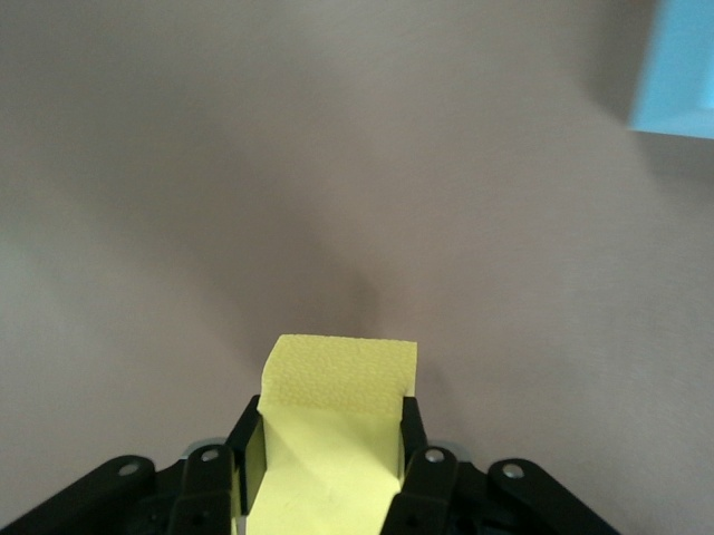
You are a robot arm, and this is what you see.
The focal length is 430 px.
The yellow block at pixel (x=340, y=380) or the surface at (x=423, y=362), farther from camera? Answer in a sentence. Answer: Comparing how far the yellow block at pixel (x=340, y=380) and the surface at (x=423, y=362) are from the camera, the farther is the surface at (x=423, y=362).
Where along the depth axis is the surface at (x=606, y=23), counting from the camera? Tell me briefly. Answer: The depth of the surface at (x=606, y=23) is 195 millimetres.
How far is it from the yellow block at pixel (x=340, y=380) over to the surface at (x=221, y=302)? Answer in a sentence. Answer: The straight-line distance between the yellow block at pixel (x=340, y=380) and the surface at (x=221, y=302) is 126 millimetres.
i need the depth for the surface at (x=221, y=302)
Answer in a sentence. Answer: The surface at (x=221, y=302) lies at roughly 255 millimetres from the camera.
